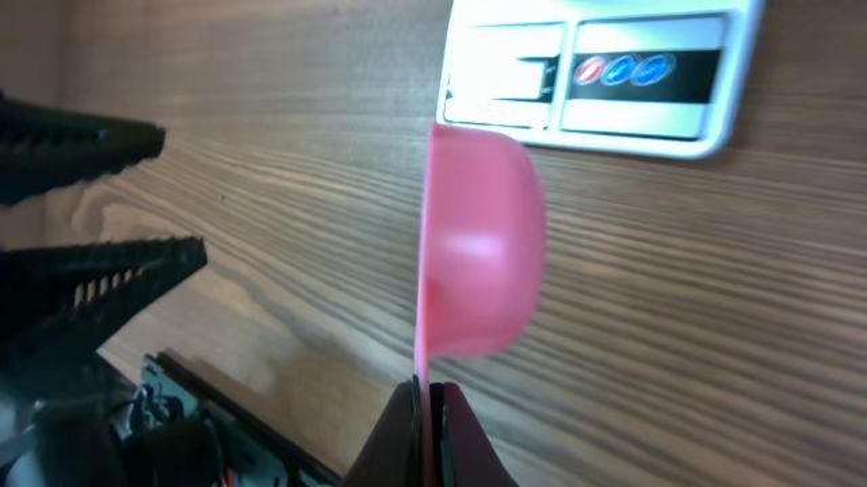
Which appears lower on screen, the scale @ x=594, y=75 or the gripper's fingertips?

In the image, the gripper's fingertips appear lower than the scale @ x=594, y=75.

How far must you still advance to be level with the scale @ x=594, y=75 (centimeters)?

The axial distance from the jaws to the scale is 16.5 cm.

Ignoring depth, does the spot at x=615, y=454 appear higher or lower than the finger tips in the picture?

In the picture, the spot at x=615, y=454 appears lower than the finger tips.

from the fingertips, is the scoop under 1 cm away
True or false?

false

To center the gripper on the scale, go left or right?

In this image, the scale sits on the gripper's right.

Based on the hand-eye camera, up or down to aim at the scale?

In the gripper's camera frame, the direction toward the scale is up.

